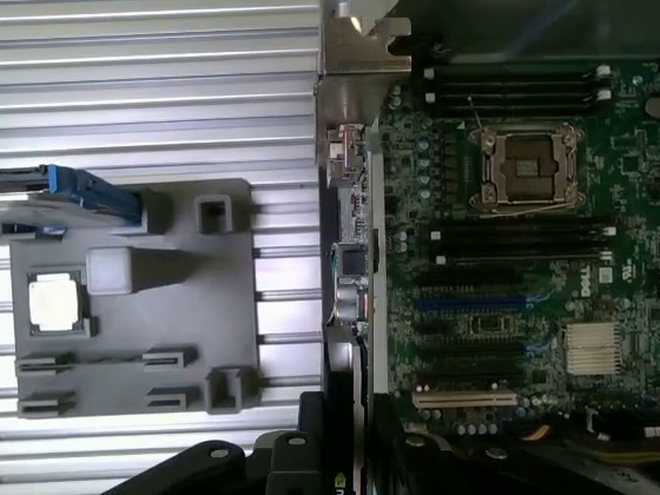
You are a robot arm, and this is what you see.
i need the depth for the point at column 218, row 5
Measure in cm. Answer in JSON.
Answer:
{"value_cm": 42.5}
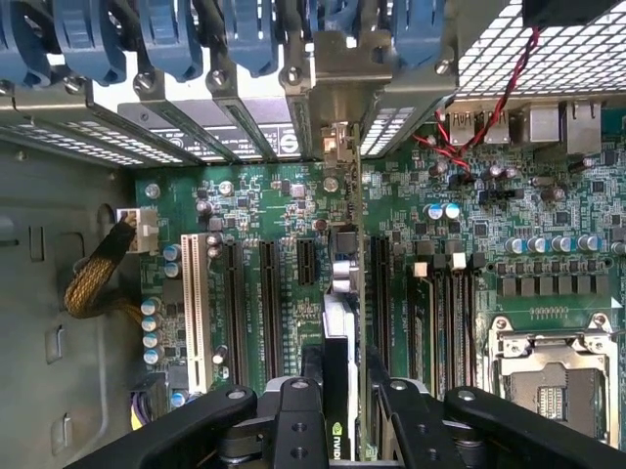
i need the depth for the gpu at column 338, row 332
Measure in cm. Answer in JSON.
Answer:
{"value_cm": 13.5}
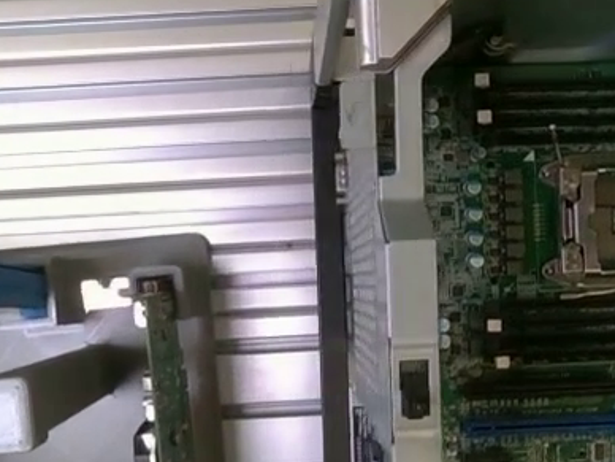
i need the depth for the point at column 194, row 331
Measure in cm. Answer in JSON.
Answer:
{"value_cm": 36.9}
